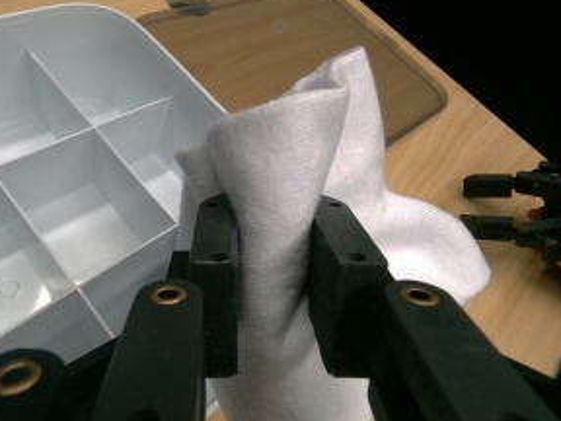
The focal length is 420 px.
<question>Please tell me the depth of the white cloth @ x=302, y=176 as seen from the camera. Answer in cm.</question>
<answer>Around 9.4 centimetres.</answer>
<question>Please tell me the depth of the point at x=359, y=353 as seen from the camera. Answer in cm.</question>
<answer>Around 8.5 centimetres.</answer>
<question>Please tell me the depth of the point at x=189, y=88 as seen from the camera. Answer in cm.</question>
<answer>Around 29.9 centimetres.</answer>
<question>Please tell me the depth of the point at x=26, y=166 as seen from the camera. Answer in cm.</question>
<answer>Around 25.0 centimetres.</answer>
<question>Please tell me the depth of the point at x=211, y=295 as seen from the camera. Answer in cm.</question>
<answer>Around 8.1 centimetres.</answer>
